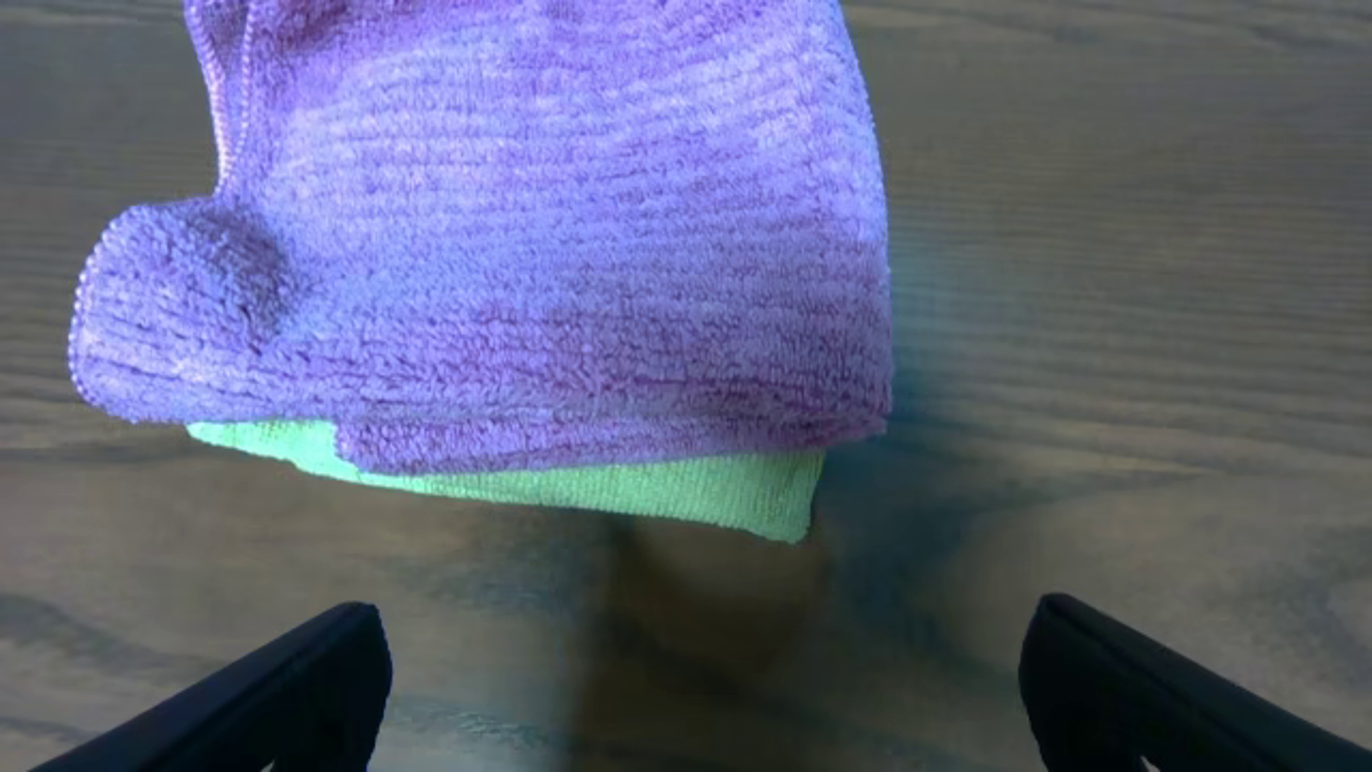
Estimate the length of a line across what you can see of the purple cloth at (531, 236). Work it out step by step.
Real size ≈ 15.6 cm
Edges: (103, 236), (886, 236)
Size in the image = 886 − 103 = 783 px
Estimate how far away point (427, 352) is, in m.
0.13
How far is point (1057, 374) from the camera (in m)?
0.21
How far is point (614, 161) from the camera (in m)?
0.17
